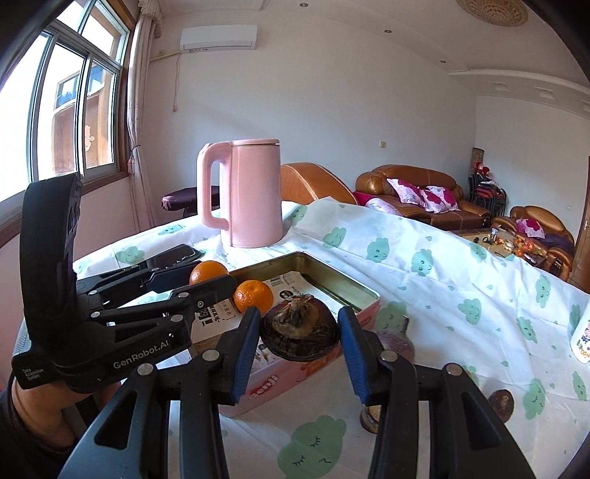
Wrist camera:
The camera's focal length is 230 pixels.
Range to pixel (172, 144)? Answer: Depth: 186.6 centimeters.
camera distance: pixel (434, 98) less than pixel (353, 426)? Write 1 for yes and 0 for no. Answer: 0
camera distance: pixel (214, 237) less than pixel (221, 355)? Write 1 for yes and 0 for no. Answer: 0
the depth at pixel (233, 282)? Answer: Maybe 16.1 centimeters.
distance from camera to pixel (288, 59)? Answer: Roughly 183.6 centimeters from the viewpoint.
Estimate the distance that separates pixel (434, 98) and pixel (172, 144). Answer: My estimate is 377.7 centimeters.
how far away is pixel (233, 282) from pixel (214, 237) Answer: Just about 36.0 centimeters.
